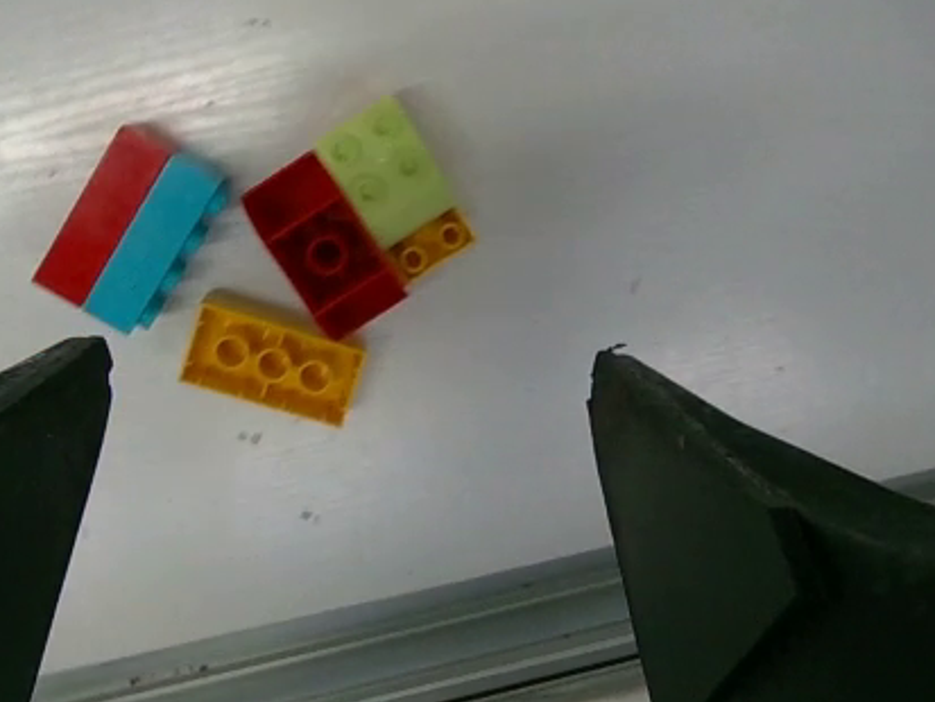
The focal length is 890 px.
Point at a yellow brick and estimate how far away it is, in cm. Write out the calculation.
Position in the image: (252, 354)
Edges: (193, 332), (355, 383)
Size in the image = sqrt((355 - 193)**2 + (383 - 332)**2) = 170 px
Actual size ~ 6.3 cm
Depth = focal length * actual size / size in the image = 890 * 6.3 / 170 = 33.0 cm
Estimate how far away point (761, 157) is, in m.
0.348
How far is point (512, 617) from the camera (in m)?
0.391
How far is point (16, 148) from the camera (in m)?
0.329
